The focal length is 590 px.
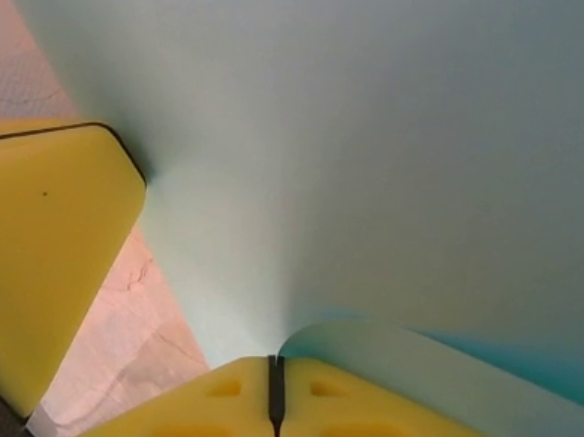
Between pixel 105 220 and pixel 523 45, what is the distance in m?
0.065

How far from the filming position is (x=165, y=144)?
93 mm

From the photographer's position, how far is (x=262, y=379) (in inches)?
3.25

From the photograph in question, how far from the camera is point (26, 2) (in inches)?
3.96

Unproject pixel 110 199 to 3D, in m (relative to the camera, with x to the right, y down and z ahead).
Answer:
(-0.028, -0.003, 0.090)

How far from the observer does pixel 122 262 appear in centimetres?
13.2

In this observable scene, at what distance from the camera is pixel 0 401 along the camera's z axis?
75 mm

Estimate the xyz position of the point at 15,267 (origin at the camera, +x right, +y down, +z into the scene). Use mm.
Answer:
(-36, 6, 76)

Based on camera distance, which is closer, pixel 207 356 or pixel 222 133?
pixel 222 133

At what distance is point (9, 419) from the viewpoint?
0.077 metres

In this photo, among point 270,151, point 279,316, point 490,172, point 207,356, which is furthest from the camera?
point 207,356

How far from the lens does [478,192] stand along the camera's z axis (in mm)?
56

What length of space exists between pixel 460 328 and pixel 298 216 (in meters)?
0.024

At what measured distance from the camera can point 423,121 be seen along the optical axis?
56mm

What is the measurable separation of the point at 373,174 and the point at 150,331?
9.4 cm

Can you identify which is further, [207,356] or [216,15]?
[207,356]

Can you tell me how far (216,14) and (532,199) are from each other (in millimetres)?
41

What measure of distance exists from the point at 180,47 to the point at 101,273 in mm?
36

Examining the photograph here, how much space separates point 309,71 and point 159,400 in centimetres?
4.5

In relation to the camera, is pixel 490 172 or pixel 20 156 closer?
pixel 490 172

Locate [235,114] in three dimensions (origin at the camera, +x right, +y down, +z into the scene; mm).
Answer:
(-7, -14, 76)

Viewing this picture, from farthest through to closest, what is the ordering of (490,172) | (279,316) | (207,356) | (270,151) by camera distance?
(207,356), (279,316), (270,151), (490,172)

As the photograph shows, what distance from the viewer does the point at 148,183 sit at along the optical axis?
104mm
